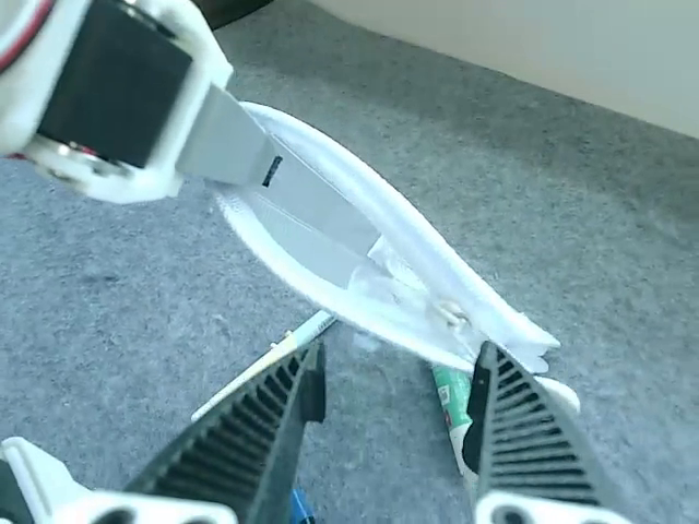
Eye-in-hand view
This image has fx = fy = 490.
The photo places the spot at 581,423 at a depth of 27.7 centimetres.
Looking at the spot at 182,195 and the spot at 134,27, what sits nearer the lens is the spot at 134,27.
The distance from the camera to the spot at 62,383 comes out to 32.6 centimetres.
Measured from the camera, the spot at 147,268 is 38.6 centimetres away.
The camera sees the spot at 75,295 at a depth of 37.5 centimetres.
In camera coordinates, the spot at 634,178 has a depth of 40.0 centimetres.
